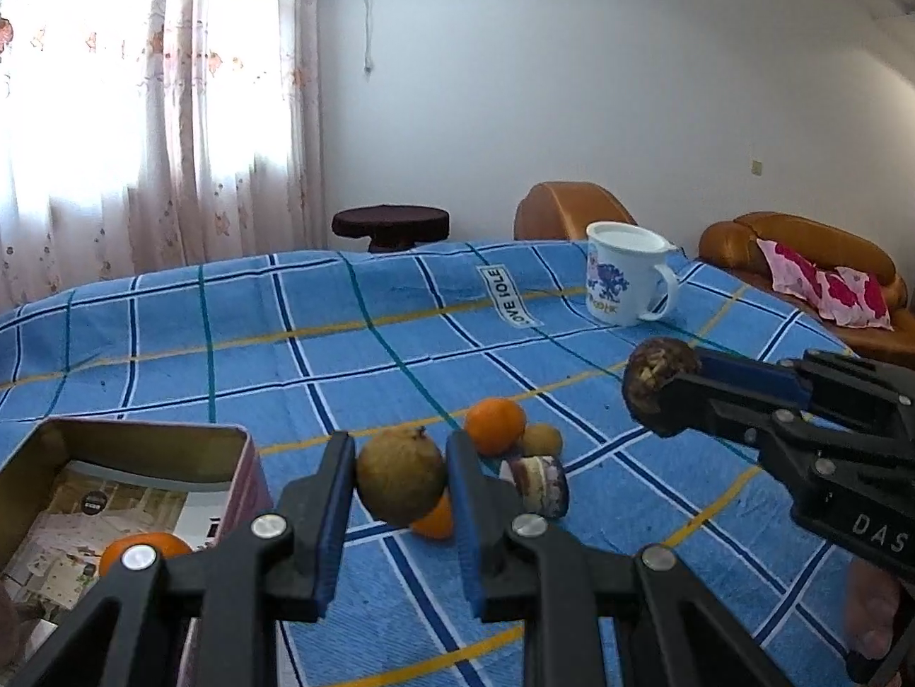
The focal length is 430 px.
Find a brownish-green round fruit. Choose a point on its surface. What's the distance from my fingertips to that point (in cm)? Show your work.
Where the fingertips would meet: at (398, 448), depth ≈ 13.1 cm
Brownish-green round fruit: at (401, 482), depth ≈ 10.7 cm
Ahead = object depth - fingertip depth = 10.7 - 13.1 = -2.4 cm
Right of the fingertips ≈ 0.1 cm
Down from the fingertips ≈ 0.3 cm
Distance = √(ahead² + right² + down²) = √((-2.4)² + 0.1² + 0.3²) = 2.4 cm
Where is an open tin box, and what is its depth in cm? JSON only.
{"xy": [242, 468], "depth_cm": 17.7}
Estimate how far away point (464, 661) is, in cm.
13.2
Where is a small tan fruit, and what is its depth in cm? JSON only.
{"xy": [541, 439], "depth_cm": 23.9}
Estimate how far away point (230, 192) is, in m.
1.634
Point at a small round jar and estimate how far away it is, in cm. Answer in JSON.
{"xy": [538, 485], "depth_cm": 19.2}
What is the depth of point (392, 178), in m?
2.465
